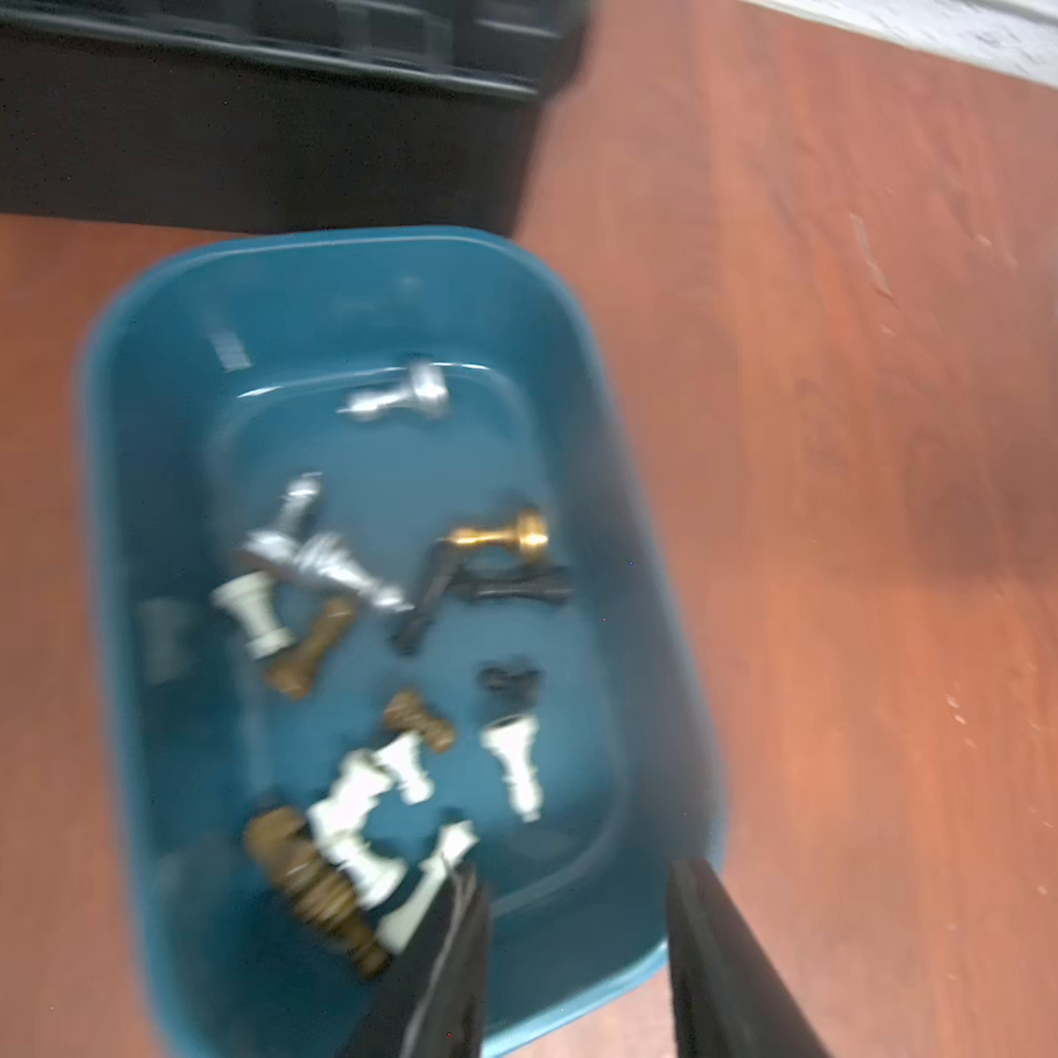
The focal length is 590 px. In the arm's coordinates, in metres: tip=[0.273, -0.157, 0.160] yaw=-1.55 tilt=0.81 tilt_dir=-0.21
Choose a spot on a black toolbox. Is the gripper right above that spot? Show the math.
Black toolbox: at (234, 115)
Where the gripper would land: (499, 799)
Error right in the image ~ -0.110 m
Error up in the image ~ 0.217 m
Image right, in the arm's axes = (cos(yaw), sin(yaw)) = (cos(-1.55), sin(-1.55)) = (0.021, -1.000)
Image up, in the arm's axes = (-sin(yaw), cos(yaw)) = (1.000, 0.021)
Move = error right * image right + error up * image up = -0.110 * (0.021, -1.000) + 0.217 * (1.000, 0.021) = (0.215, 0.115) m
New position = tip + move = (0.273, -0.157) + (0.215, 0.115) = (0.488, -0.042) m
Length of the move = sqrt(0.215**2 + 0.115**2) = 0.244 m
Lined up (within 0.02 m)? 0.244 >= 0.02, so no
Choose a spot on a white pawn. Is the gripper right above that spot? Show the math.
White pawn: at (240, 597)
Where the gripper would land: (499, 799)
Error right in the image ~ -0.099 m
Error up in the image ~ 0.067 m
Image right, in the arm's axes = (cos(yaw), sin(yaw)) = (cos(-1.55), sin(-1.55)) = (0.021, -1.000)
Image up, in the arm's axes = (-sin(yaw), cos(yaw)) = (1.000, 0.021)
Move = error right * image right + error up * image up = -0.099 * (0.021, -1.000) + 0.067 * (1.000, 0.021) = (0.065, 0.100) m
New position = tip + move = (0.273, -0.157) + (0.065, 0.100) = (0.338, -0.057) m
Length of the move = sqrt(0.065**2 + 0.100**2) = 0.119 m
Lined up (within 0.02 m)? 0.119 >= 0.02, so no
